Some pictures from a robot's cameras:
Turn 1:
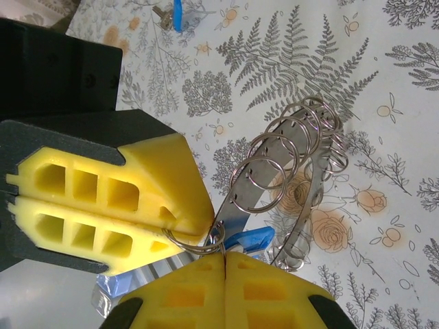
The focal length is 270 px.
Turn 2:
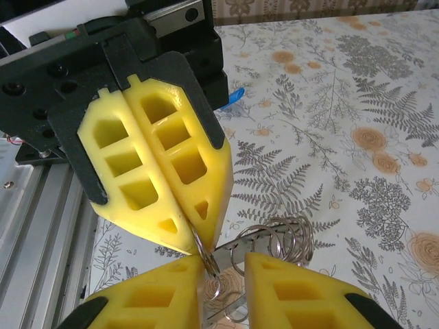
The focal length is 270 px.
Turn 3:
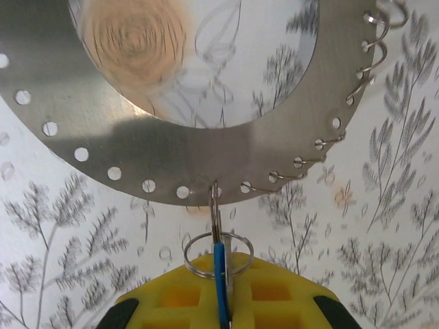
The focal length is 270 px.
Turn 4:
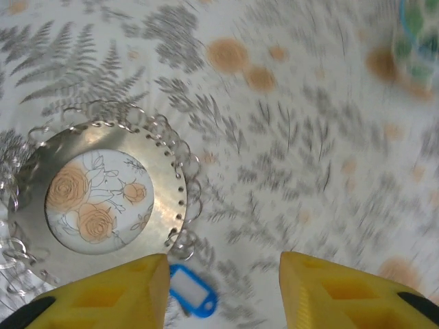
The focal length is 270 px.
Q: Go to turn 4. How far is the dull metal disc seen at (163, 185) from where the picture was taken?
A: Roughly 22.7 centimeters.
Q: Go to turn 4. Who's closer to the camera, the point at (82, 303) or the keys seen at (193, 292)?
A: The closer one is the point at (82, 303).
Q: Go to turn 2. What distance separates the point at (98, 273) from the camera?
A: 23.4 centimeters from the camera.
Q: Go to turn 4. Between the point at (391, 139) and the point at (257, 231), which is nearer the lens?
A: The point at (257, 231) is closer.
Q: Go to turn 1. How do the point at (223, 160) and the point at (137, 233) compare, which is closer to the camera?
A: The point at (137, 233) is closer.
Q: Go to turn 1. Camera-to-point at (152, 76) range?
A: 34.0 centimeters, roughly.
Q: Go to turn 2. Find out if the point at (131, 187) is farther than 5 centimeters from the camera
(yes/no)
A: Yes
